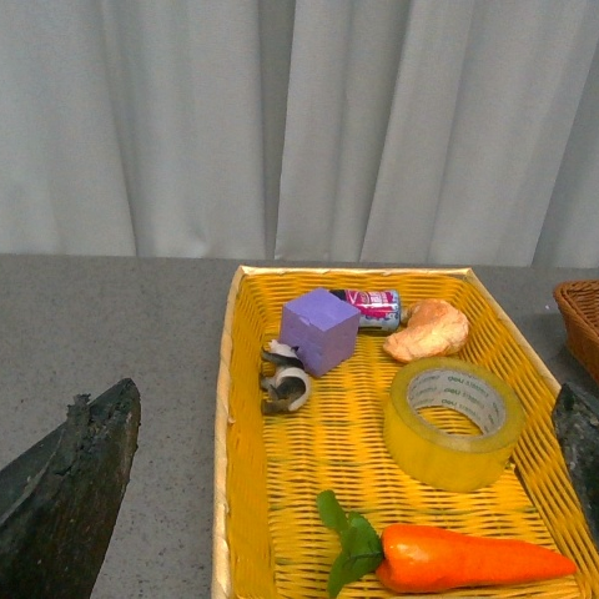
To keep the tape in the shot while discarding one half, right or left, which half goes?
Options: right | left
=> left
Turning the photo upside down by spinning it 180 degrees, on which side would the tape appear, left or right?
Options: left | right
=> left
